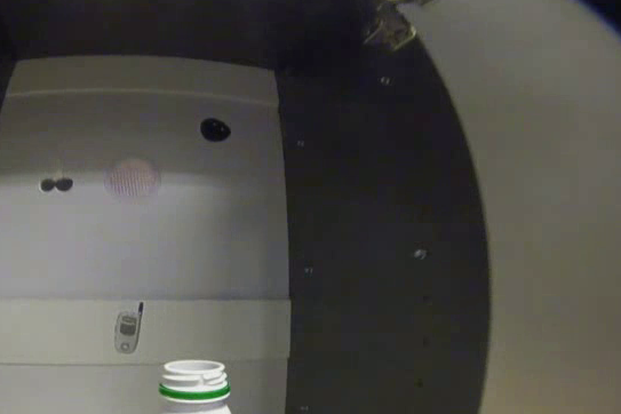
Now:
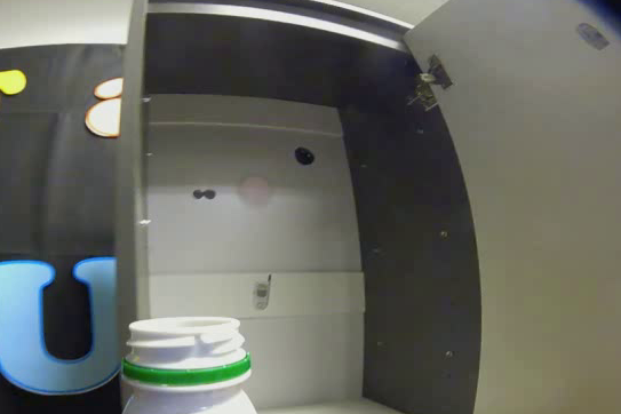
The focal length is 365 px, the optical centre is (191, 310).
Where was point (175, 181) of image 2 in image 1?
[19, 167]
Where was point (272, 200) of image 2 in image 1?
[159, 193]
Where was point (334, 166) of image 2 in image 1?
[260, 145]
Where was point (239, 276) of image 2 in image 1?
[98, 303]
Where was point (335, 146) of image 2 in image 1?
[264, 119]
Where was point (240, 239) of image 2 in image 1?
[107, 249]
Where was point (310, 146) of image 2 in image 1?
[225, 117]
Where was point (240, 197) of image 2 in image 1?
[111, 188]
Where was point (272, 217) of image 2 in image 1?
[158, 218]
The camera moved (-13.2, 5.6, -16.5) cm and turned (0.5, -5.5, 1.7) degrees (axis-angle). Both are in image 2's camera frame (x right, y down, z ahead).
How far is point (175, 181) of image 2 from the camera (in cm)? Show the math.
In image 1: (19, 167)
Lens distortion: too large to triangulate
Depth ≈ 52.5 cm
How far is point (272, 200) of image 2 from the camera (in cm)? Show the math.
In image 1: (159, 193)
Lens distortion: too large to triangulate
Depth ≈ 54.2 cm
